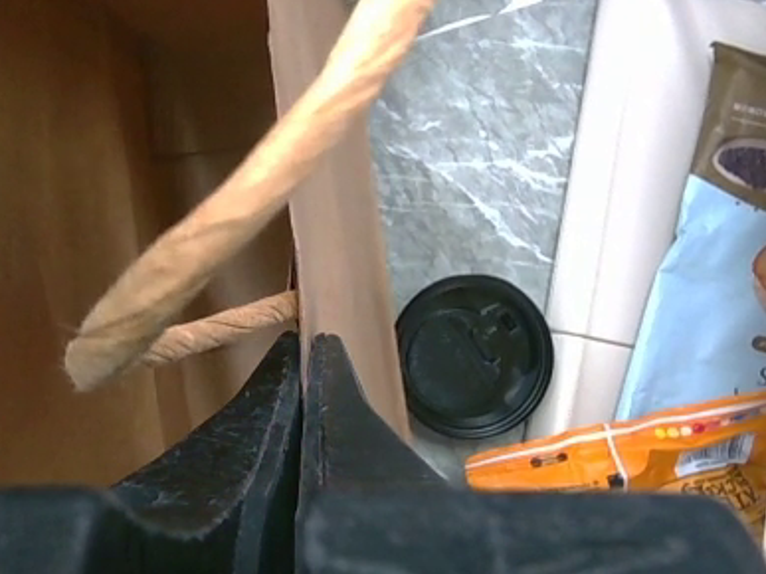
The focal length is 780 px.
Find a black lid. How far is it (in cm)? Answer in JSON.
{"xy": [474, 337], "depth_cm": 44.9}
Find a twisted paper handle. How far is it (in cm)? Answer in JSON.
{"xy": [175, 268], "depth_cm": 10.2}
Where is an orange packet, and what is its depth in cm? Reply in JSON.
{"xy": [711, 450], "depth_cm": 40.5}
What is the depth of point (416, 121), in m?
0.475
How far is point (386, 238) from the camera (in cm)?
46.7
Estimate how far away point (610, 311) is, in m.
0.457
